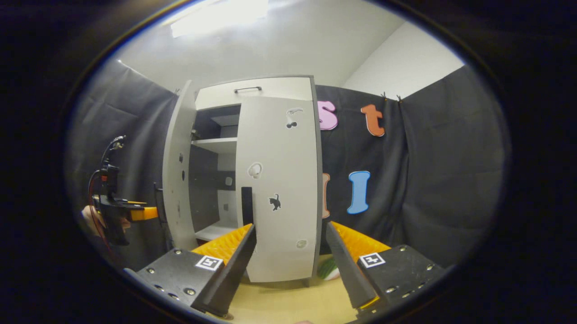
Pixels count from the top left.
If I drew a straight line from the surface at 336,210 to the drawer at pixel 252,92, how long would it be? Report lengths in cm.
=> Roughly 85.7 centimeters.
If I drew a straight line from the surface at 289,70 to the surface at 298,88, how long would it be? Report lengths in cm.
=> Roughly 193.6 centimeters.
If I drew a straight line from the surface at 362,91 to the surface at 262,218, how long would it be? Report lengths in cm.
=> Roughly 213.5 centimeters.
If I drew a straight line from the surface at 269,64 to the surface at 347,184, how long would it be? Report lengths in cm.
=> Roughly 215.3 centimeters.
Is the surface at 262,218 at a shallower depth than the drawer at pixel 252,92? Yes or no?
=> Yes.
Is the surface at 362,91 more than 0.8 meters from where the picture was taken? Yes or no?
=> Yes.
